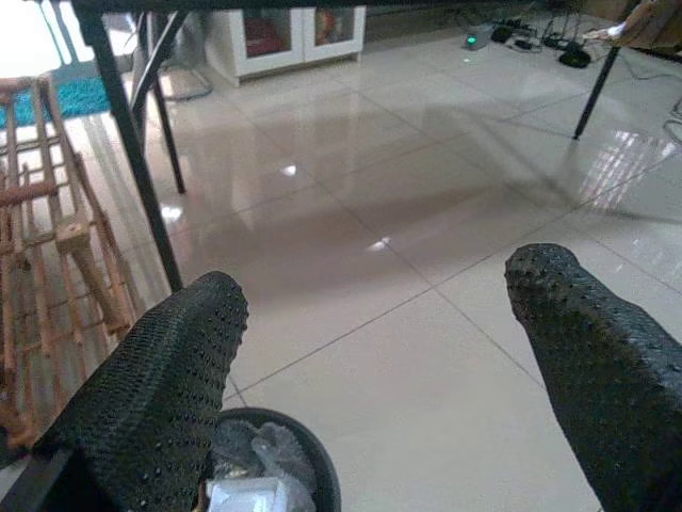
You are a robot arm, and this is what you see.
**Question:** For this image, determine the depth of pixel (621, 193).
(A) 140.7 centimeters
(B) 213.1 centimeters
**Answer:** (A) 140.7 centimeters

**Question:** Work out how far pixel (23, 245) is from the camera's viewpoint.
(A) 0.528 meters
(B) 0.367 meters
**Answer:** (A) 0.528 meters

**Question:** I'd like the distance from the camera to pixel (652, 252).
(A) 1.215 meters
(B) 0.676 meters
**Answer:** (A) 1.215 meters

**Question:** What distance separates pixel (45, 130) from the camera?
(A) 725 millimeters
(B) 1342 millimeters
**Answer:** (A) 725 millimeters

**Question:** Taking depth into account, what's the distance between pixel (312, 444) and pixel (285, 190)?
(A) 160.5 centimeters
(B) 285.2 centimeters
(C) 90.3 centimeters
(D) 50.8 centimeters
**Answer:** (C) 90.3 centimeters

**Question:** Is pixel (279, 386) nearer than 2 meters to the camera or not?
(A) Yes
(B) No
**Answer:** (A) Yes

